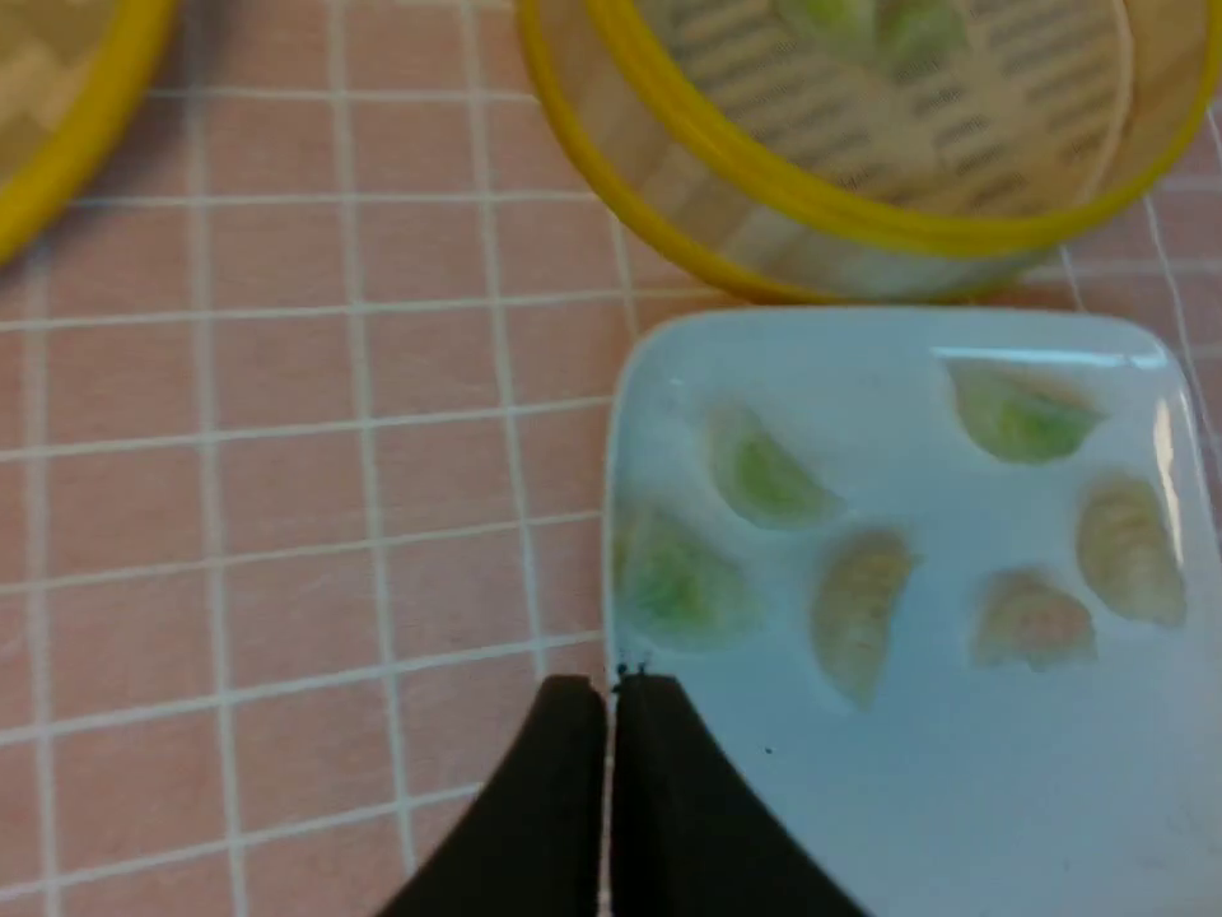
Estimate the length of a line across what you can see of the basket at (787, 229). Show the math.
True span: about 21.9 cm
Opposite edges: (567, 150), (1184, 150)
Span in pixels = 1184 - 567 = 617 px
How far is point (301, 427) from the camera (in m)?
0.367
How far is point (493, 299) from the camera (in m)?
0.397
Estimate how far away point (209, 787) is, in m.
0.332
